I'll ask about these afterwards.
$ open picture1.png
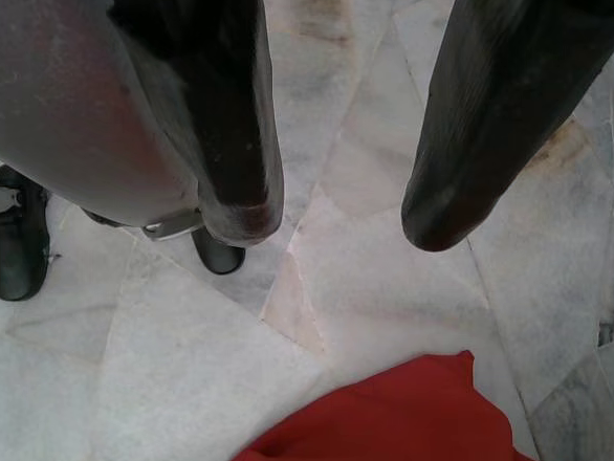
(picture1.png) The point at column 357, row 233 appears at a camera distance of 61.8 centimetres.
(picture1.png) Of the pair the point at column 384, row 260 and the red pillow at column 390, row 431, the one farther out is the point at column 384, row 260.
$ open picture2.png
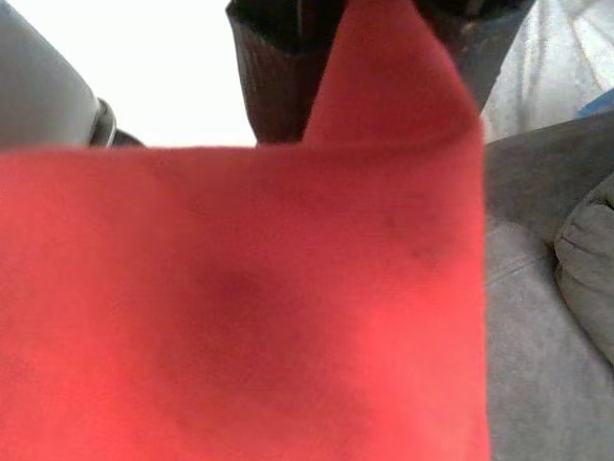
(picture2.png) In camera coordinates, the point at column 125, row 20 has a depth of 58.1 centimetres.
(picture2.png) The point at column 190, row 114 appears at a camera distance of 61.3 centimetres.
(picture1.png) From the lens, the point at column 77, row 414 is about 55.1 centimetres away.
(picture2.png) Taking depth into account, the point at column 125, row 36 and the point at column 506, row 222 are 55.5 centimetres apart.
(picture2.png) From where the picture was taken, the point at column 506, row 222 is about 36.0 centimetres away.
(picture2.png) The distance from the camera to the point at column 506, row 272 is 33.1 centimetres.
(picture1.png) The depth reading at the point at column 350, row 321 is 59.8 centimetres.
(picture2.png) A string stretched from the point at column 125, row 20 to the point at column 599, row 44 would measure 92.7 centimetres.
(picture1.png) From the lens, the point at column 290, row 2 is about 65.8 centimetres away.
